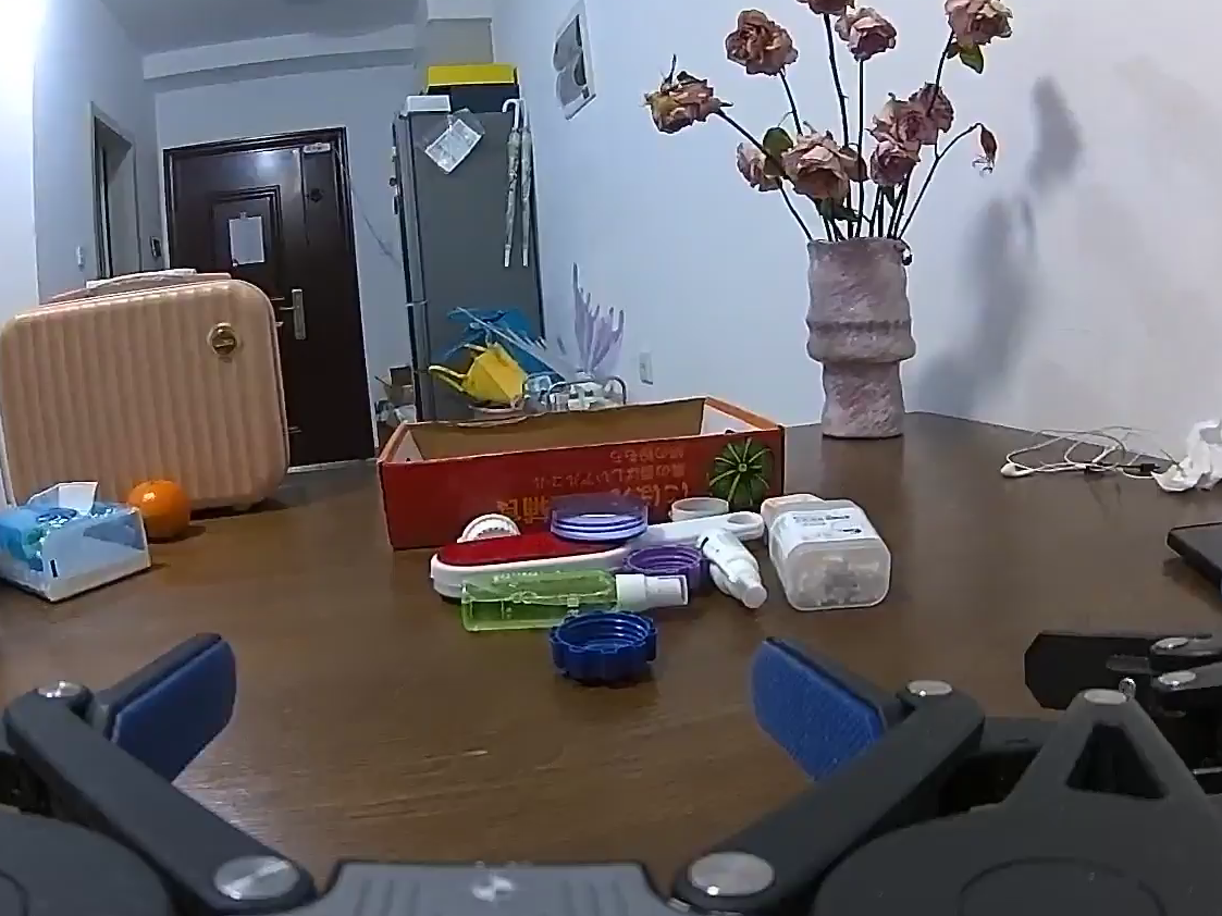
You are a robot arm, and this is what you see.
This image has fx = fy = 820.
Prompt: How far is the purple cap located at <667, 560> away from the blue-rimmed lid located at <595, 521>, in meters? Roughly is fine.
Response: They're about 0.05 meters apart.

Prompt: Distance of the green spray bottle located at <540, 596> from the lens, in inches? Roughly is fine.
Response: 18 inches or so.

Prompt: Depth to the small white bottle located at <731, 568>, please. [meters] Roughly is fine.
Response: Estimated at 0.47 meters.

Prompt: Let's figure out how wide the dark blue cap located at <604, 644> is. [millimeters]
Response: It's about 53 millimeters across.

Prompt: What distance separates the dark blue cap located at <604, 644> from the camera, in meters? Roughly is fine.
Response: Roughly 0.40 meters from the viewpoint.

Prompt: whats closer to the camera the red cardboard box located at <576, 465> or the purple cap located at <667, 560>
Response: The purple cap is closer to the camera.

